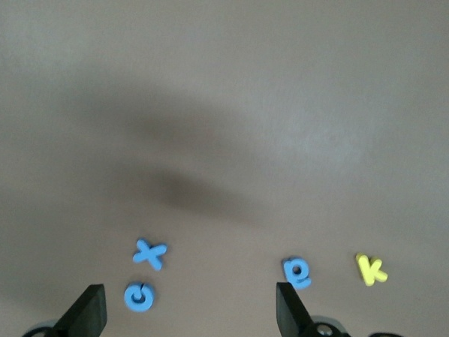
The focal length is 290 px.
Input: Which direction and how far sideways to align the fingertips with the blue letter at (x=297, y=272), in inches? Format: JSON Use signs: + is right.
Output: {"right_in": 4.1}
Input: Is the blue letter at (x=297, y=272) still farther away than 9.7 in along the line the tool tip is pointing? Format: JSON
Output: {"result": false}
